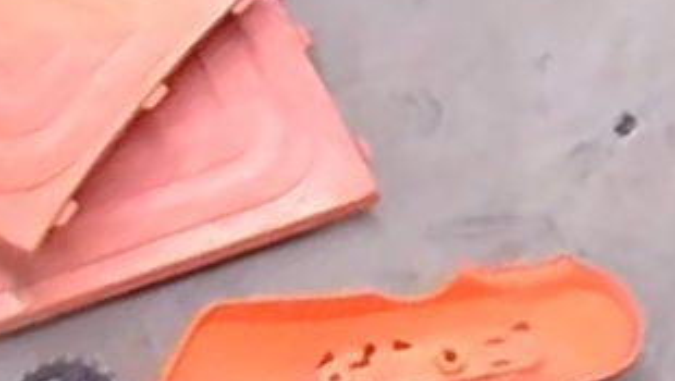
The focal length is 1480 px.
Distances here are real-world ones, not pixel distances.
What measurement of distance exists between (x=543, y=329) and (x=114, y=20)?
0.385 metres

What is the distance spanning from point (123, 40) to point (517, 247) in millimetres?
322

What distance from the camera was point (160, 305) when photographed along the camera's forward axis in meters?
1.045

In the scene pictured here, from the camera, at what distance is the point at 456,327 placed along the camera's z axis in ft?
3.379

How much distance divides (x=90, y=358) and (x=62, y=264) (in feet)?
0.222

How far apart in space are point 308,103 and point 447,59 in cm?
13.0

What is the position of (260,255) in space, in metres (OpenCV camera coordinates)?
(-0.055, 0.046, 1.057)

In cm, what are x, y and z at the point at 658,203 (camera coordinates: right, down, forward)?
(23.8, 1.0, 109.4)

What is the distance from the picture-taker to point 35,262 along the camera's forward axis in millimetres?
1028

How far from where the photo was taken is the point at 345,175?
106.7cm

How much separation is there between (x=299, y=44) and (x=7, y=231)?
0.834ft

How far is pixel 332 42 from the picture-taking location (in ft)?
3.742

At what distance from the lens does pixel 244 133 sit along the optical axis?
108.0 centimetres

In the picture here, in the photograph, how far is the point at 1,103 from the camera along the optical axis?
3.482ft

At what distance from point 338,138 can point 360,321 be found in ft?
0.446

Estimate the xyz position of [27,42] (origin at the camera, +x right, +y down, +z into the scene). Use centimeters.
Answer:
(-22.8, -10.9, 109.0)

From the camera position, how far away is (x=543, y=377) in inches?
39.42

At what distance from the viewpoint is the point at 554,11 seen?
117.1 centimetres

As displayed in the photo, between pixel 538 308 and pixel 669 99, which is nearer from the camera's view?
pixel 538 308
